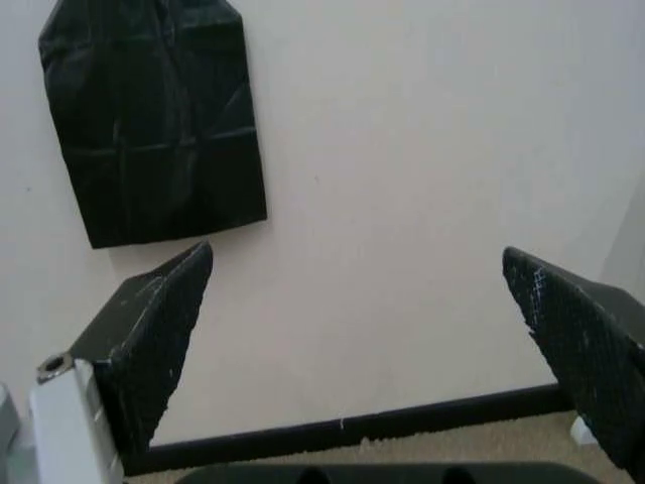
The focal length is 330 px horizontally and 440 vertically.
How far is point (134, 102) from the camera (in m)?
0.493
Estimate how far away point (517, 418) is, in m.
0.691
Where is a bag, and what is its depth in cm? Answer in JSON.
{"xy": [148, 88], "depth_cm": 49.0}
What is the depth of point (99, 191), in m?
0.523
